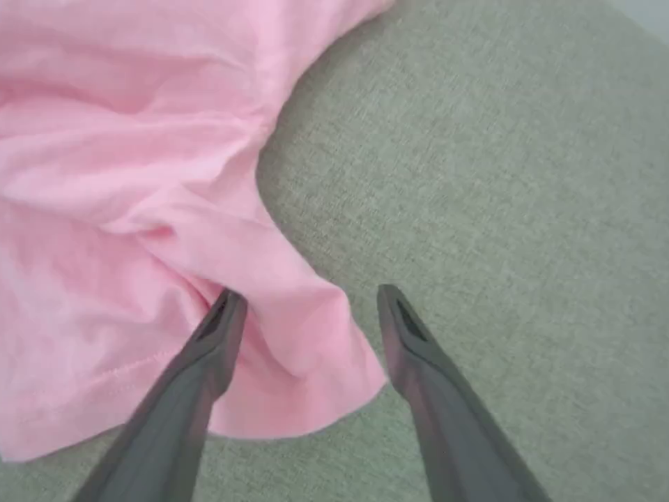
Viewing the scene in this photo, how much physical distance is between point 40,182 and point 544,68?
237 millimetres

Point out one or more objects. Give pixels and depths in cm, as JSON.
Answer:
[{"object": "pink cloth", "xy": [111, 175], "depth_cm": 11.3}]

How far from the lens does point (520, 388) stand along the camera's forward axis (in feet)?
0.466

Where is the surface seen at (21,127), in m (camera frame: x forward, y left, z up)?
(0.114, 0.113, 0.045)

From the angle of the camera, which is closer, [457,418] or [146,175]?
[457,418]

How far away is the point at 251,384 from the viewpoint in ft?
0.388

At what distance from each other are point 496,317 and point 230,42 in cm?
15.2

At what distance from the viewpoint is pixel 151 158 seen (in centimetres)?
11.9

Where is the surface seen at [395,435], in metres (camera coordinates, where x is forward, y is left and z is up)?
(0.130, -0.022, -0.069)

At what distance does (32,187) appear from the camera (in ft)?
0.356

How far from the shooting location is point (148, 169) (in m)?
0.117

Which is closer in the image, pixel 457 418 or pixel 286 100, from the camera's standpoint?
pixel 457 418

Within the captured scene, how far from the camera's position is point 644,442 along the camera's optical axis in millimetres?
149

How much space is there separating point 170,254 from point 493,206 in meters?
0.135

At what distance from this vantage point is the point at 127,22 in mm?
118

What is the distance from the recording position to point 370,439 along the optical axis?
12.8cm

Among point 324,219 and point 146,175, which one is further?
point 324,219
